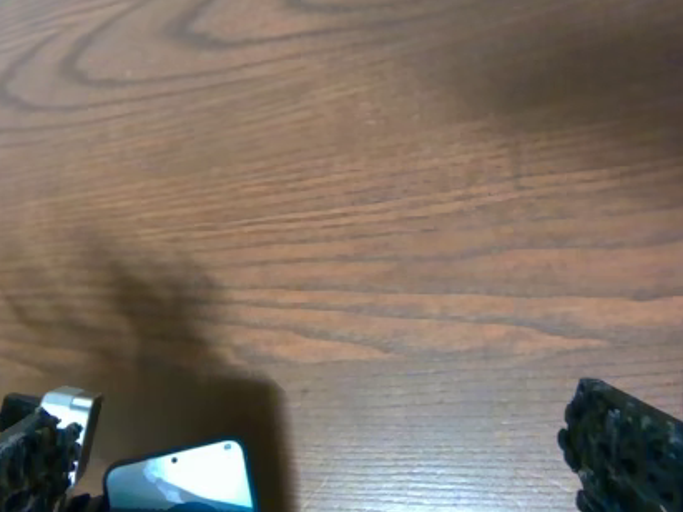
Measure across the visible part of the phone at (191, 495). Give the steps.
Actual size ≈ 8.1 cm
Endpoints: (105, 495), (253, 495)
Size in the image = 253 - 105 = 148 px
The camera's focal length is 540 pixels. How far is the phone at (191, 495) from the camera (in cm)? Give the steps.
Depth = focal length * actual size / size in the image = 540 * 8.1 / 148 = 29.6 cm
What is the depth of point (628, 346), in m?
0.258
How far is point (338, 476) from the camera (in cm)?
30.7
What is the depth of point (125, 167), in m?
0.406
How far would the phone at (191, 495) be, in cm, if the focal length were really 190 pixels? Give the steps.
Depth = focal length * actual size / size in the image = 190 * 8.1 / 148 = 10.4 cm
